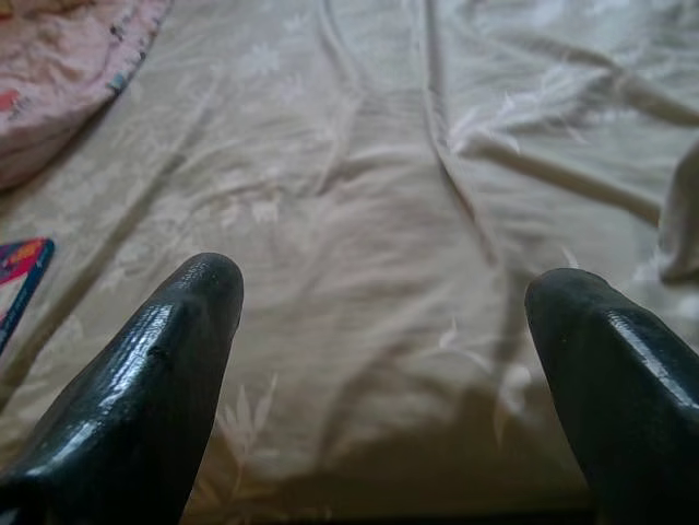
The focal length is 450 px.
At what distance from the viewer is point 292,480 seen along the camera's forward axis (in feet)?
1.024

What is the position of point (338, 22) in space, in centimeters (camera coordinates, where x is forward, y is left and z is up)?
(62.6, 1.8, 34.7)

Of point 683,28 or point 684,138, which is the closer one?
point 684,138

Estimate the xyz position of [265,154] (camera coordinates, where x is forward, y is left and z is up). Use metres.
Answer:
(0.493, 0.096, 0.121)

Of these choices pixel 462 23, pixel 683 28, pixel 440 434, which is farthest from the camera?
pixel 462 23

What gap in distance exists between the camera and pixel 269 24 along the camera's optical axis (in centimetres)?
68.3

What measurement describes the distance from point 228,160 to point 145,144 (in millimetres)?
151

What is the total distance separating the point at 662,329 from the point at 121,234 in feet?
1.688

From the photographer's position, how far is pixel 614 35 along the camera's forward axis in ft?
1.458

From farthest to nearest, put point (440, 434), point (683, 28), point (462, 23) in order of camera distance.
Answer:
point (462, 23), point (683, 28), point (440, 434)

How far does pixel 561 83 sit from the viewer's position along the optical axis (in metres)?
0.422

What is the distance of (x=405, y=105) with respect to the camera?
1.553 ft

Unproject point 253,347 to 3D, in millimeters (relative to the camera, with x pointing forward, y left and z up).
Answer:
(351, 78, -68)

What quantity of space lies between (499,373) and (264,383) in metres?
0.171

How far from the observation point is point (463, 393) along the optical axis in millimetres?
284

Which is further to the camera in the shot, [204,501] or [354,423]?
[204,501]

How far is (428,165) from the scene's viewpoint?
1.337ft

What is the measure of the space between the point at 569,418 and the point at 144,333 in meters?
0.079

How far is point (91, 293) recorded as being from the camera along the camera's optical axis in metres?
0.440

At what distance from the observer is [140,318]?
0.070m

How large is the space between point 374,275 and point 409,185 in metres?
0.099

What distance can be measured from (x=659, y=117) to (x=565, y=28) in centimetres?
17.3

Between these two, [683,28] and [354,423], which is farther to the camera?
[683,28]
